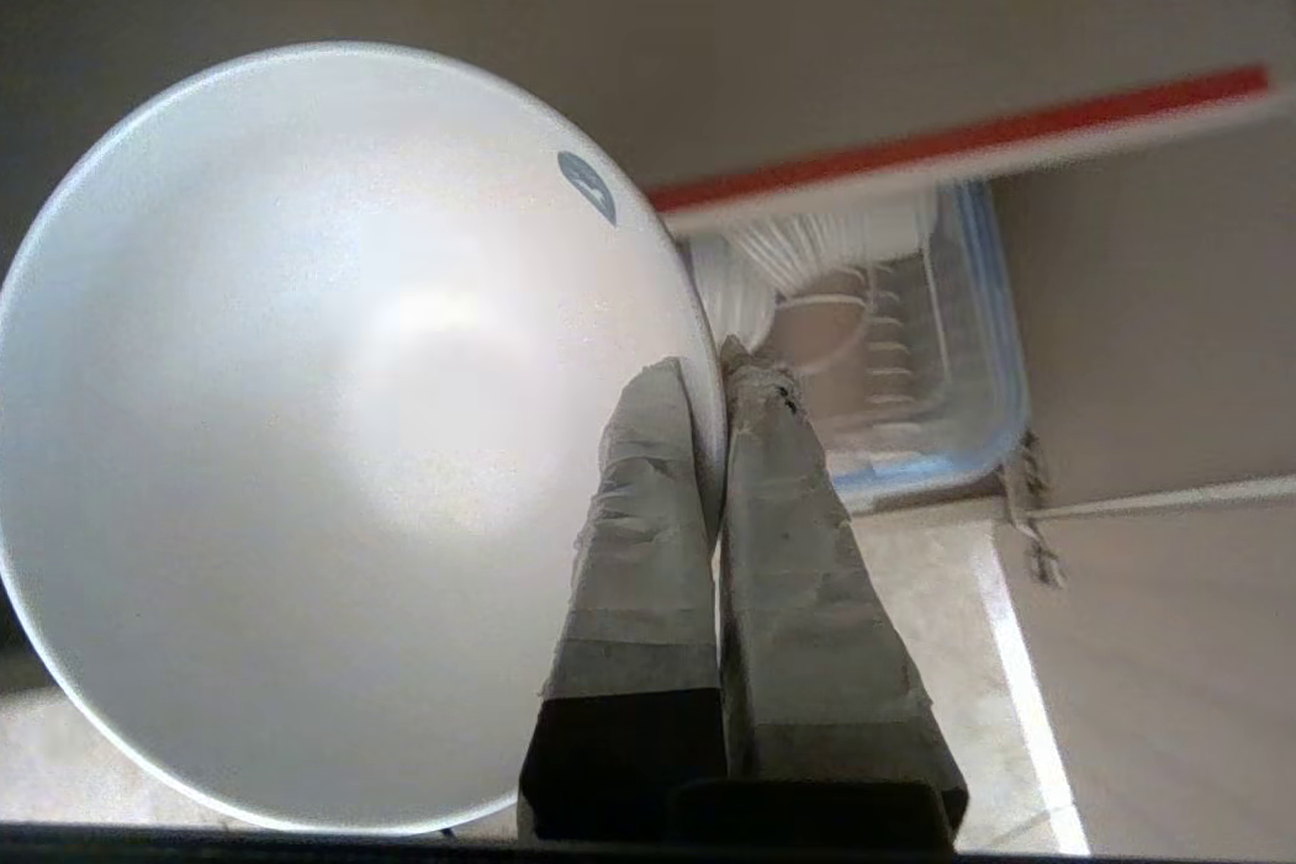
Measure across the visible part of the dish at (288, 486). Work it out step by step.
Real span: about 11.9 cm
Edges: (122, 748), (534, 100)
Span in pixels = sqrt((534 - 122)^2 + (748 - 100)^2) = 768 px
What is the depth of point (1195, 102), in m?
0.21
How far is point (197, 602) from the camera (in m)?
0.14
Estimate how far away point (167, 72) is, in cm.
28.9
